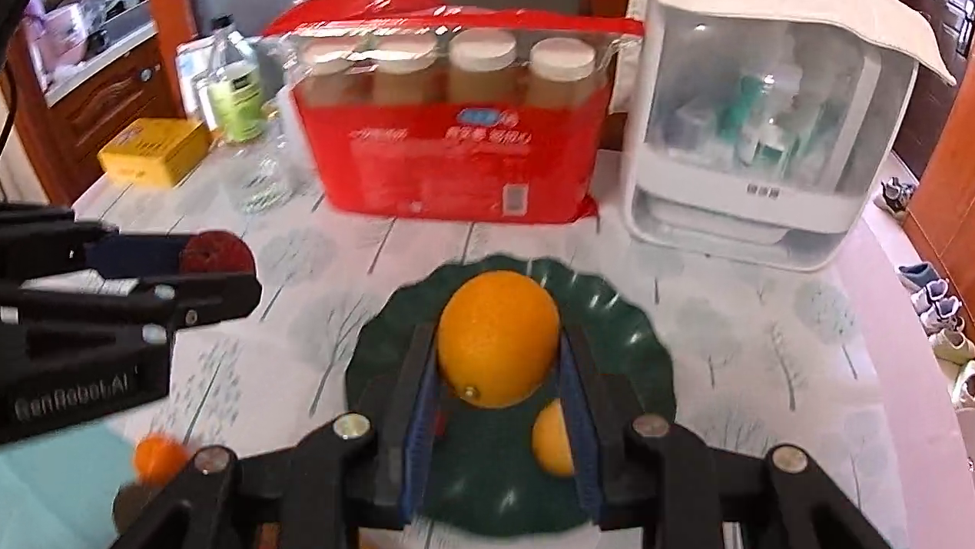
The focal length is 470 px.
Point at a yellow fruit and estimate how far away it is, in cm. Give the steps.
Pixel: (499, 328)
Opposite edges: (437, 339), (558, 339)
Apparent size = 558 − 437 = 121 px
Real size ≈ 2.9 cm
Depth = focal length × real size / apparent size = 470 × 2.9 / 121 = 11.3 cm
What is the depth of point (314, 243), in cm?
46.5
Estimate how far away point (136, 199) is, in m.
0.516
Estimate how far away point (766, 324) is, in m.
0.383
